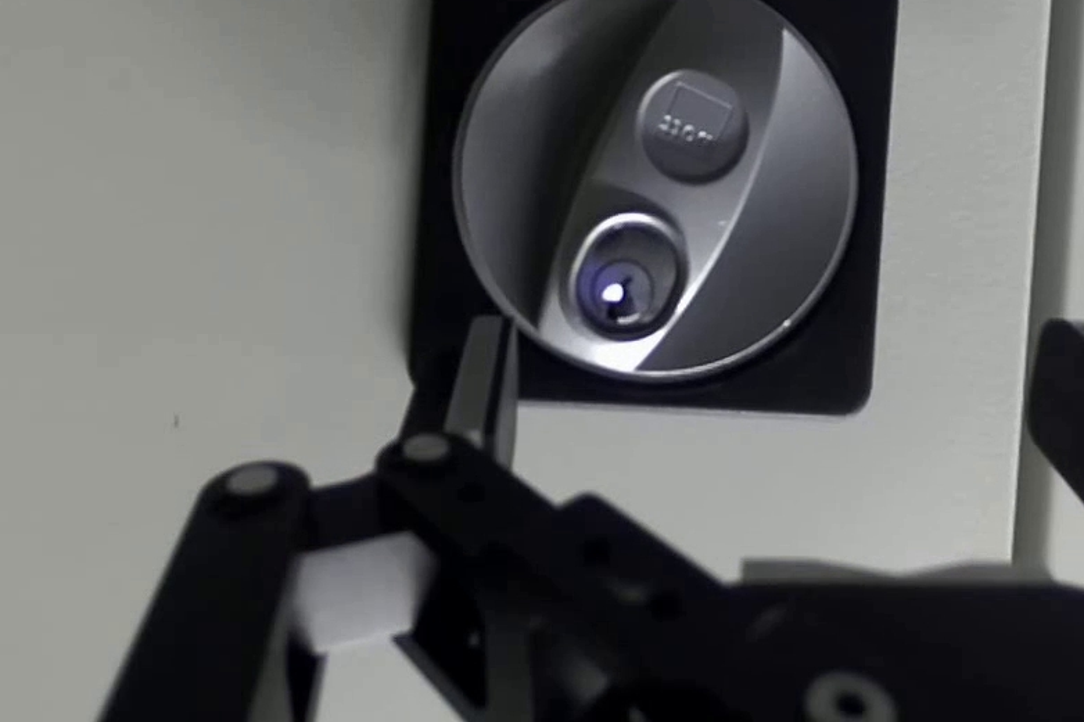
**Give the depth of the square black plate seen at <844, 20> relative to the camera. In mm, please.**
about 179 mm

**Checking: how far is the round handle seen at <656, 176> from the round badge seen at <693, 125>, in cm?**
about 1.2 cm

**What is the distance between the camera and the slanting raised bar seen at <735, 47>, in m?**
about 0.169 m

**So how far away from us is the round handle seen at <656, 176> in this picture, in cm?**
about 16.3 cm

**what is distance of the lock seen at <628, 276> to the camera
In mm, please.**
about 163 mm

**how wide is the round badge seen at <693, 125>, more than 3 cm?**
no

